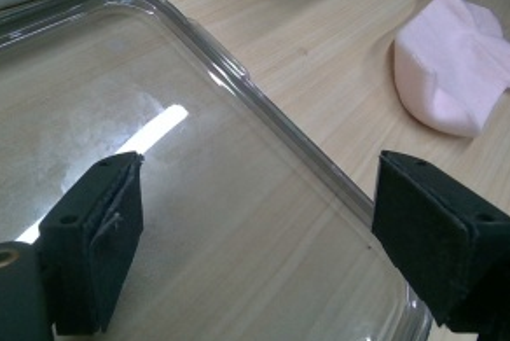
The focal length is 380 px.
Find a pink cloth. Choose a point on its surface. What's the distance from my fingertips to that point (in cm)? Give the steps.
Where the fingertips would meet: pixel (257, 173), depth ≈ 11.2 cm
Pink cloth: pixel (460, 63), depth ≈ 26.0 cm
Forward = object depth − fingertip depth = 26.0 − 11.2 = 14.8 cm
Right of the fingertips ≈ 15.5 cm
Down from the fingertips ≈ -6.7 cm
Straight-line distance = √(forward² + right² + down²) = √(14.8² + 15.5² + (-6.7)²) = 22.5 cm
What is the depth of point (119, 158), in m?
0.093
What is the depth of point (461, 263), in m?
0.067
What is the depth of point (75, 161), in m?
0.132
